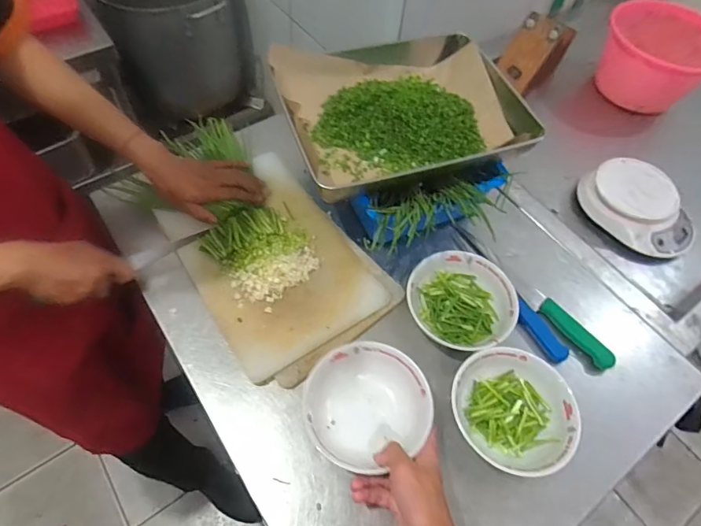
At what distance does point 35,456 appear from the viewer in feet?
4.224

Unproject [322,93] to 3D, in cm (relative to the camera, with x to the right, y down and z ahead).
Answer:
(-4.9, -28.8, 75.9)

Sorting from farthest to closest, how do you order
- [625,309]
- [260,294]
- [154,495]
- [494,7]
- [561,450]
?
[154,495] > [494,7] > [625,309] > [260,294] > [561,450]

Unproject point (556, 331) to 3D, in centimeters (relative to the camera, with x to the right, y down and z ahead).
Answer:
(29.7, 9.8, 65.3)

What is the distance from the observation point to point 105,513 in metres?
1.196

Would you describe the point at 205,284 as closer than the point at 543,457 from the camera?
No

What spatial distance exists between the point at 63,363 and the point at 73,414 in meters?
0.098

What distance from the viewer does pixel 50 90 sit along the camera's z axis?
0.565 meters

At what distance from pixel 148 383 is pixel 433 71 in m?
0.774

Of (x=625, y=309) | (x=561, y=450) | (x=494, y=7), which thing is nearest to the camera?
(x=561, y=450)

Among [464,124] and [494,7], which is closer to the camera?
[464,124]

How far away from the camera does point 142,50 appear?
123.7cm

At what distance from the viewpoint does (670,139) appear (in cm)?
92.5

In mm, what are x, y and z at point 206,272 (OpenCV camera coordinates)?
(-212, 14, 651)

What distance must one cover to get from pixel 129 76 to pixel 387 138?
0.998 meters

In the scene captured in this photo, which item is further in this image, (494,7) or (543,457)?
(494,7)

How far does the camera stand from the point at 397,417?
54.6 centimetres

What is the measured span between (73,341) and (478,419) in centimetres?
60.9

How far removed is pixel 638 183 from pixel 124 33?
4.208ft

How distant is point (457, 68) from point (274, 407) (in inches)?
24.11

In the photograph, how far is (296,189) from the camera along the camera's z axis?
0.755 meters

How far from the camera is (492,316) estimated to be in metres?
0.645

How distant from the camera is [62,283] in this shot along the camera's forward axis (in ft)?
1.796
